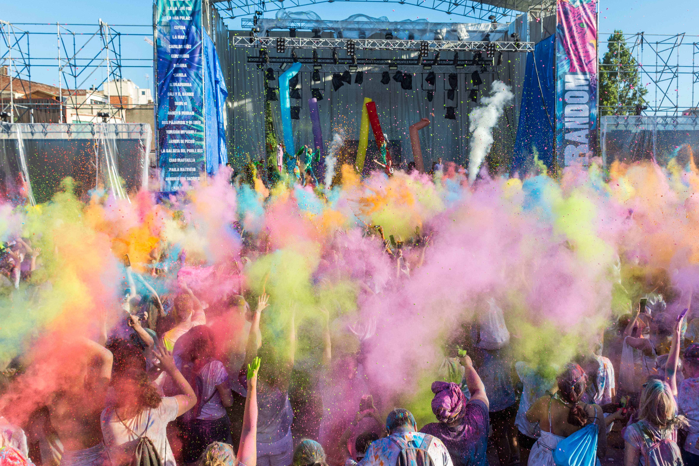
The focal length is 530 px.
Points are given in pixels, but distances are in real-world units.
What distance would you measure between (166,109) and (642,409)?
1118 cm

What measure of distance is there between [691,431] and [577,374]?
923mm

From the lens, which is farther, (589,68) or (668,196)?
(589,68)

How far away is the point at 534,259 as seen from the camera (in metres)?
4.85

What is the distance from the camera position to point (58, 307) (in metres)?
3.99

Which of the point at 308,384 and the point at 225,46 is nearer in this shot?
the point at 308,384

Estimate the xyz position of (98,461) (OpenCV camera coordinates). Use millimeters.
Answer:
(-1302, 1189, 2913)

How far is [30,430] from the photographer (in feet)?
9.62

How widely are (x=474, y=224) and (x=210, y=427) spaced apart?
3.92 meters

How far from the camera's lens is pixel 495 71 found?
16.7 meters

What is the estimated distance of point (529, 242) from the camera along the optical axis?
5269mm

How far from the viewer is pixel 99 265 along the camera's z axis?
5035mm

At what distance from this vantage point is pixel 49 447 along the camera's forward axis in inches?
116

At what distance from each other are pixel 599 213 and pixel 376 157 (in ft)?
37.5

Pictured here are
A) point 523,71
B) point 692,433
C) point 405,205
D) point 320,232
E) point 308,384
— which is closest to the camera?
point 692,433

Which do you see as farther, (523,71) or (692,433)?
(523,71)

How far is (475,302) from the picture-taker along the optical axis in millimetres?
4042

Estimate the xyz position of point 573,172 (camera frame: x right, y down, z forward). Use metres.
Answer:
(5.31, -1.44, 12.24)

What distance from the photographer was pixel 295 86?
679 inches

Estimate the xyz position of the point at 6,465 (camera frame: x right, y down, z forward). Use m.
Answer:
(-1.36, 0.92, 2.25)

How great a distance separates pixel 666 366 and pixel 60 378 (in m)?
3.42

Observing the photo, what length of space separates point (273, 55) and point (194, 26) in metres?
4.85

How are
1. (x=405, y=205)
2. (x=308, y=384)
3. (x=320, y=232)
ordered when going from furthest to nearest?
(x=405, y=205) → (x=320, y=232) → (x=308, y=384)
